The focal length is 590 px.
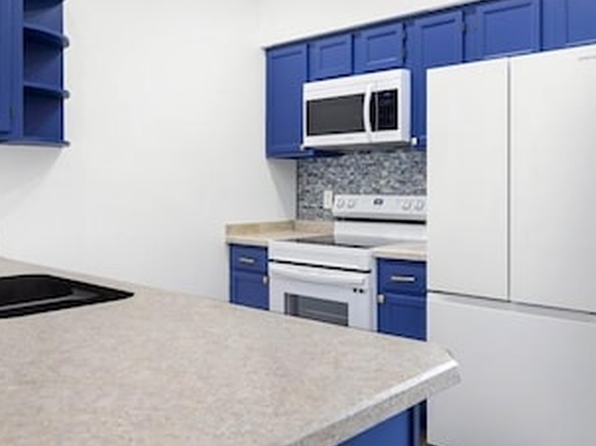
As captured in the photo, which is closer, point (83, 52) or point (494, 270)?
point (494, 270)

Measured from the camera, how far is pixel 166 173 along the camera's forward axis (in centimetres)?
362

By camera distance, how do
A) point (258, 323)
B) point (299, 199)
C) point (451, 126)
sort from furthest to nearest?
point (299, 199), point (451, 126), point (258, 323)

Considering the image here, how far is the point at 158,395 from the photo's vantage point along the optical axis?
0.85m

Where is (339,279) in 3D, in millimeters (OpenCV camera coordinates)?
(232, 298, 3131)

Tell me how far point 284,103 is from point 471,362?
2.20 metres

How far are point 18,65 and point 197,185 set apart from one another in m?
1.32

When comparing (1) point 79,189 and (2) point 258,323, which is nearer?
(2) point 258,323

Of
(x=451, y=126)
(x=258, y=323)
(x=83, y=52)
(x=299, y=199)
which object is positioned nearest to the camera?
(x=258, y=323)

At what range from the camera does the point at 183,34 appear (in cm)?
366

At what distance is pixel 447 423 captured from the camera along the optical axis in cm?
269

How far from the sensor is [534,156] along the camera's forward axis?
2314 mm

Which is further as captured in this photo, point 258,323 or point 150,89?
point 150,89

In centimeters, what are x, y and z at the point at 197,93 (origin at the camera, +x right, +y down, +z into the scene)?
(-61, -82, 375)

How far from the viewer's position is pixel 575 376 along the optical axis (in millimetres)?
2248

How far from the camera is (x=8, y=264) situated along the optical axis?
262cm

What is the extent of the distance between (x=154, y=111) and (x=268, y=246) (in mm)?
1040

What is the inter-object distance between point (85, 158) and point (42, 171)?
9.2 inches

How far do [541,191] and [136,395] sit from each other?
192 centimetres

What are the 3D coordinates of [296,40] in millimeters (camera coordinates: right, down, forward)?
(1, -1216, 3872)

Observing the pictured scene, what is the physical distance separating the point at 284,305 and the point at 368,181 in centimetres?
98

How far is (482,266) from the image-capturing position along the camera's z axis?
2.50 m

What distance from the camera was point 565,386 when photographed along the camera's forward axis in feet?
7.46
